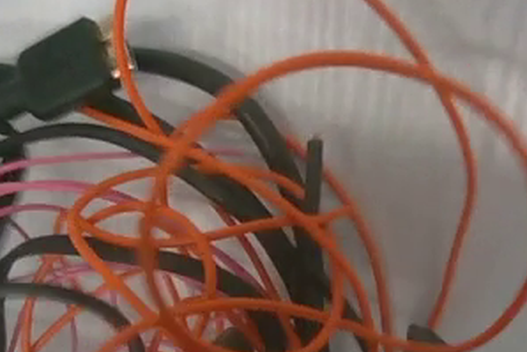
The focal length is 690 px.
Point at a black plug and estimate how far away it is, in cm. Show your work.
Position in the image: (68, 68)
Endpoints: (22, 91), (111, 46)
Size in pixels = sqrt((111 - 22)^2 + (91 - 46)^2) = 100 px
Physical size: about 2.1 cm
Depth = focal length * physical size / size in pixels = 690 * 2.1 / 100 = 14.5 cm
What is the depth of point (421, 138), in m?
0.14
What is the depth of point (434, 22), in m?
0.14
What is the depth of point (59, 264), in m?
0.17
